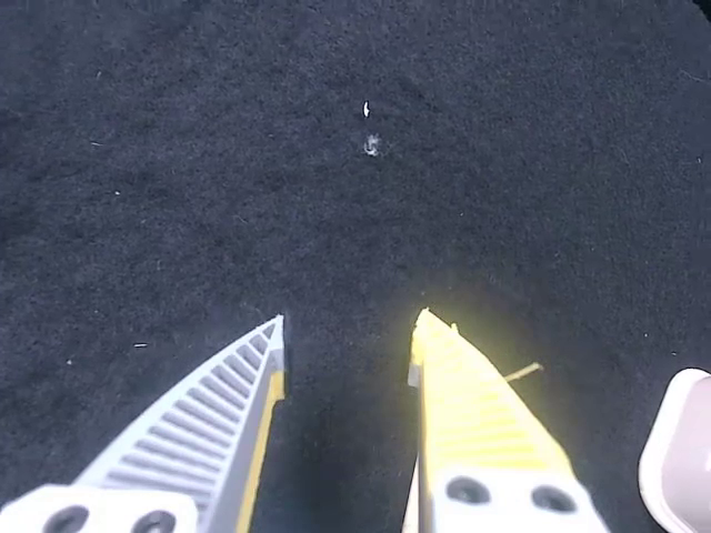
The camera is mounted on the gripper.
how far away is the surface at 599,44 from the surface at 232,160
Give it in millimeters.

219 mm or so.

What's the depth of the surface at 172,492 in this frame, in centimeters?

About 8.0 cm from the camera.

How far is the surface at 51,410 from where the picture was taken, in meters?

0.144 m or so.

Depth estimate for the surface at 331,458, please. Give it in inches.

6.5 in.

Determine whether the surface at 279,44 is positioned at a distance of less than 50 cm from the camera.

yep

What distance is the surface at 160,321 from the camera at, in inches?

Around 6.3 in.

